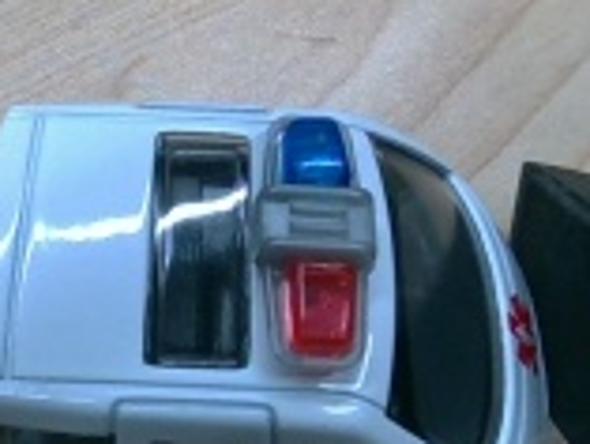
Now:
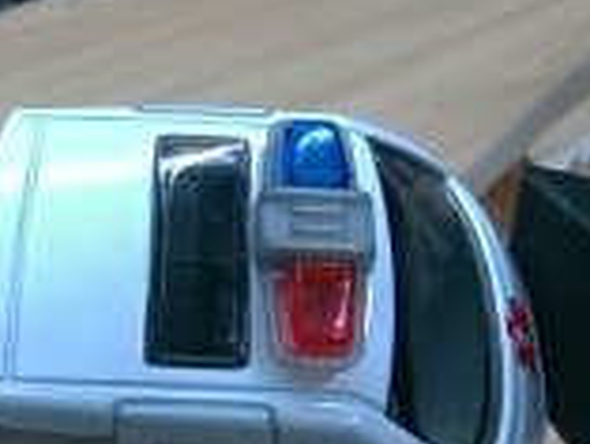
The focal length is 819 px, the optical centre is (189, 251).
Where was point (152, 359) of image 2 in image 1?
moved
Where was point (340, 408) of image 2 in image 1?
moved
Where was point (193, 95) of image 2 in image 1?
out of view
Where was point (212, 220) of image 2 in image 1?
moved
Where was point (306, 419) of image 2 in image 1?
moved
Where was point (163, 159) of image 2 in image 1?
moved
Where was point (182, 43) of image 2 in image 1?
out of view
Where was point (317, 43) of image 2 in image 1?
out of view
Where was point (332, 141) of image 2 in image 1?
on the gripper
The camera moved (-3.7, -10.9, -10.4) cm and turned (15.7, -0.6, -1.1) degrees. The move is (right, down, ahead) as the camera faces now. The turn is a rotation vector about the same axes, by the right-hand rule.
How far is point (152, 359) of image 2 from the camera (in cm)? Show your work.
Match in image 1: it moved, so can't triangulate
Depth by eye: about 7.8 cm
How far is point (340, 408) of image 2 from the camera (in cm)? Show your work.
Match in image 1: it moved, so can't triangulate
Depth by eye: about 7.6 cm
